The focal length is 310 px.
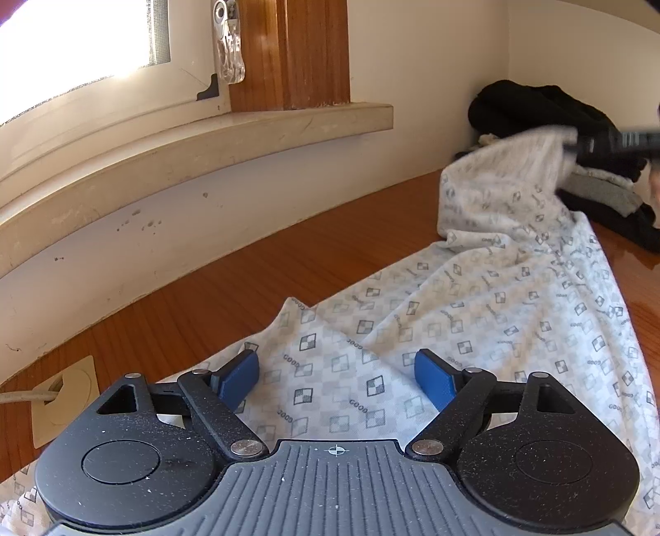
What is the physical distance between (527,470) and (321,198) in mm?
294

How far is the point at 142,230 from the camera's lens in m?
0.191

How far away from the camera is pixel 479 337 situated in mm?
167

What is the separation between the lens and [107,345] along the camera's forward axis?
169 millimetres

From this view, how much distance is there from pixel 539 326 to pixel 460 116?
415 millimetres

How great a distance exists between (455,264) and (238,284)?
0.165 m

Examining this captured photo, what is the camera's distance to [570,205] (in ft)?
1.143

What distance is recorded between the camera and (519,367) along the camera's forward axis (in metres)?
0.135

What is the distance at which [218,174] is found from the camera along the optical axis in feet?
0.711

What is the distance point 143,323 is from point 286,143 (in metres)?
0.168

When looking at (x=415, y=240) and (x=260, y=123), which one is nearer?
(x=260, y=123)

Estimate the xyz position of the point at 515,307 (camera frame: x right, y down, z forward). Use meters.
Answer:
(0.121, 0.019, 0.182)

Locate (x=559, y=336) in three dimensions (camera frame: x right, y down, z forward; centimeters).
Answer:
(14.6, 3.7, 16.0)

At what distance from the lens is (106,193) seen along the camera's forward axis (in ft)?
0.438

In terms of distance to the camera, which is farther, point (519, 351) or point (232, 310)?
point (232, 310)

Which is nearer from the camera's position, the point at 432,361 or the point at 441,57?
the point at 432,361

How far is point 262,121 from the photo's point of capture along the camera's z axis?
189mm

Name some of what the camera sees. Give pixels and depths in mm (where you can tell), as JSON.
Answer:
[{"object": "patterned white garment", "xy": [474, 313], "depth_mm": 184}, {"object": "pale windowsill", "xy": [198, 139], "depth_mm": 164}, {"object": "window", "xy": [62, 49]}, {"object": "glossy wooden table", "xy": [231, 297], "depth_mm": 211}]
